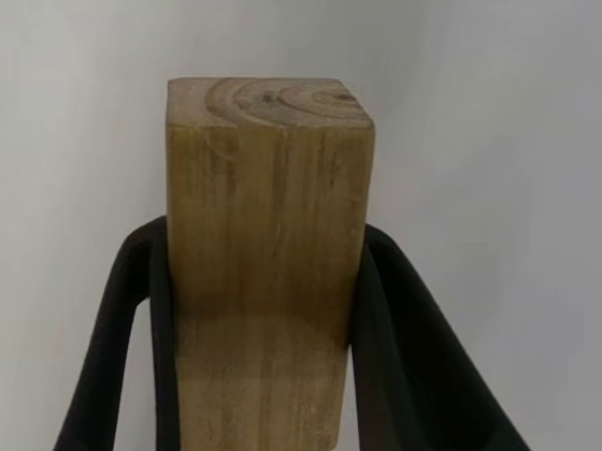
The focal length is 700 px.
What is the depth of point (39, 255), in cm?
19.3
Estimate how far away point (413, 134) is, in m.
0.186
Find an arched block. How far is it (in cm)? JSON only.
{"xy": [268, 251], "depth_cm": 10.3}
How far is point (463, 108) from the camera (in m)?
0.184
